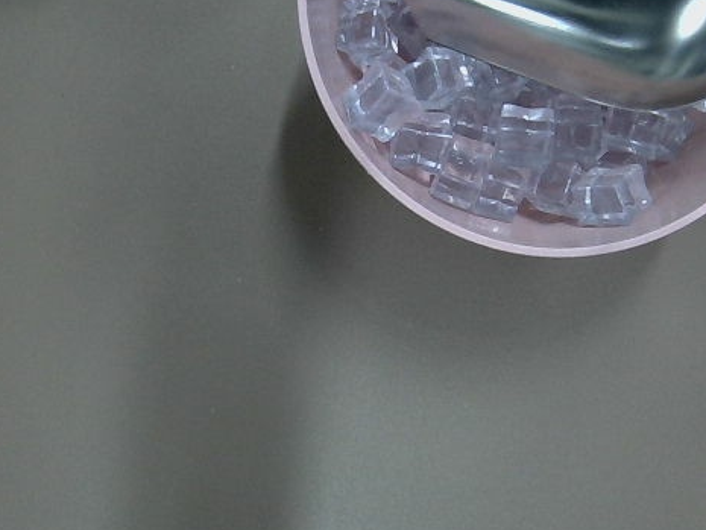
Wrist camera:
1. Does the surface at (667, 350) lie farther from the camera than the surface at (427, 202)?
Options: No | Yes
Yes
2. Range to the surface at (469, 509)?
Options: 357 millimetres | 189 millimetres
357 millimetres
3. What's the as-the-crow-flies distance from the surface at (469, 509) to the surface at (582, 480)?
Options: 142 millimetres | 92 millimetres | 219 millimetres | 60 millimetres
60 millimetres
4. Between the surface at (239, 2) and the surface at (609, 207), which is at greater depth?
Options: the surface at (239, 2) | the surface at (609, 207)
the surface at (239, 2)
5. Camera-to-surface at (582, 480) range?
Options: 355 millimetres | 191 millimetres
355 millimetres
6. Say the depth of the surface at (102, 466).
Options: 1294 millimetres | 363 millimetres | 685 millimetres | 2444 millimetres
363 millimetres
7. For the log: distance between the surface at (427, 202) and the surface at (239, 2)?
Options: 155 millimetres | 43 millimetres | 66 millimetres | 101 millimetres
155 millimetres
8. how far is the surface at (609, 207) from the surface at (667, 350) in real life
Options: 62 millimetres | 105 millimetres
105 millimetres
